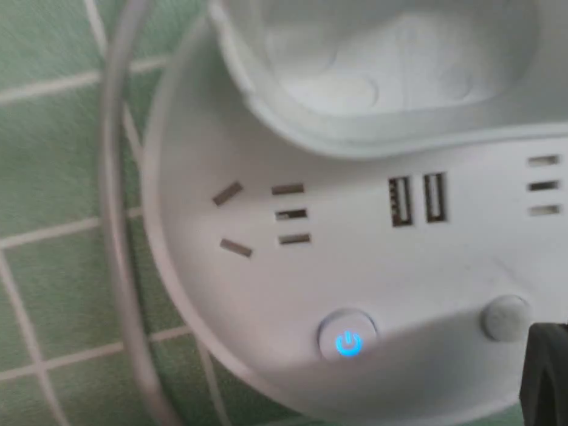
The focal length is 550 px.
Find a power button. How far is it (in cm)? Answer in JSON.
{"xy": [347, 332], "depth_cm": 13.6}
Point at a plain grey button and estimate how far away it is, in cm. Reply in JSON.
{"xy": [506, 319], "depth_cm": 14.0}
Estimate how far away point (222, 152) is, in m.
0.12
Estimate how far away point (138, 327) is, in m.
0.16
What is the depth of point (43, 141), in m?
0.14
